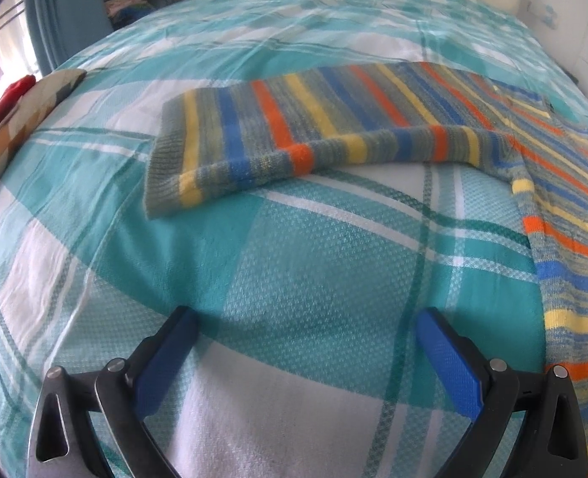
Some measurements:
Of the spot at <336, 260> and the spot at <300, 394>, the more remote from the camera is the spot at <336, 260>.
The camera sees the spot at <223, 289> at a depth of 9.2 cm.
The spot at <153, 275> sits 9.5 cm from the camera.
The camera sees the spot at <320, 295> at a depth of 9.0 cm.
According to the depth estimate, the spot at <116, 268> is 9.7 cm from the camera.
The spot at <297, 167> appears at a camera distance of 11.6 cm.
